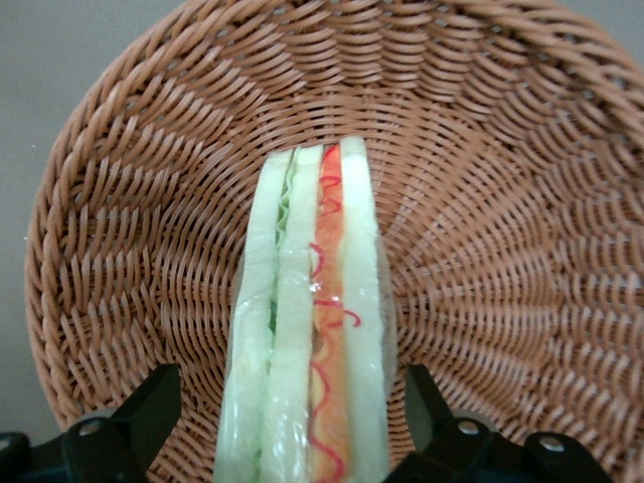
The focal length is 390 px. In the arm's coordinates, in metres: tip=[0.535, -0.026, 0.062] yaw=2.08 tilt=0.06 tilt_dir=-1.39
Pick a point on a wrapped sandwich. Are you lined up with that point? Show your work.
Wrapped sandwich: at (313, 303)
Spot straight below the gripper: (295, 371)
Error right in the image ≈ 0.010 m
Error up in the image ≈ 0.039 m
Image right, in the arm's axes = (cos(yaw), sin(yaw)) = (cos(2.08), sin(2.08)) = (-0.487, 0.873)
Image up, in the arm's axes = (-sin(yaw), cos(yaw)) = (-0.873, -0.487)
Move = error right × image right + error up × image up = 0.010 × (-0.487, 0.873) + 0.039 × (-0.873, -0.487) = (-0.039, -0.010) m
Target = tip + move = (0.535, -0.026) + (-0.039, -0.010) = (0.496, -0.036) m
Distance to move = √((-0.039)² + (-0.010)²) = 0.040 m
Lined up (within 0.02 m)? 0.040 ≥ 0.02, so no
